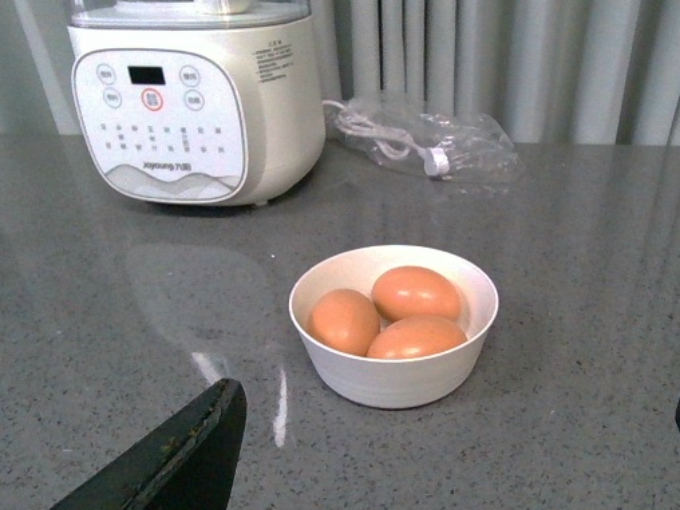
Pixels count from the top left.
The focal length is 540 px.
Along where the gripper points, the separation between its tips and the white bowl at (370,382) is 13.0 cm.
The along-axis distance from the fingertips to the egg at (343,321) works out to 16.4 cm.
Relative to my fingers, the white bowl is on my left.
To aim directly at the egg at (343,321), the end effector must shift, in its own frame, down.
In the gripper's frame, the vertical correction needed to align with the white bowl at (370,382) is 11.2 cm down.
